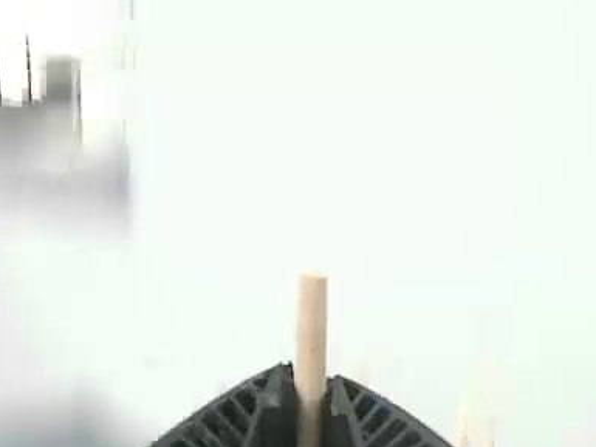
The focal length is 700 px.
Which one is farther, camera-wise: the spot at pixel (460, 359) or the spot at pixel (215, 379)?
the spot at pixel (215, 379)

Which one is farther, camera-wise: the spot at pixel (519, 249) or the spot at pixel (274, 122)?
the spot at pixel (274, 122)

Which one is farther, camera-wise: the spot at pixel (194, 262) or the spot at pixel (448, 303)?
the spot at pixel (194, 262)

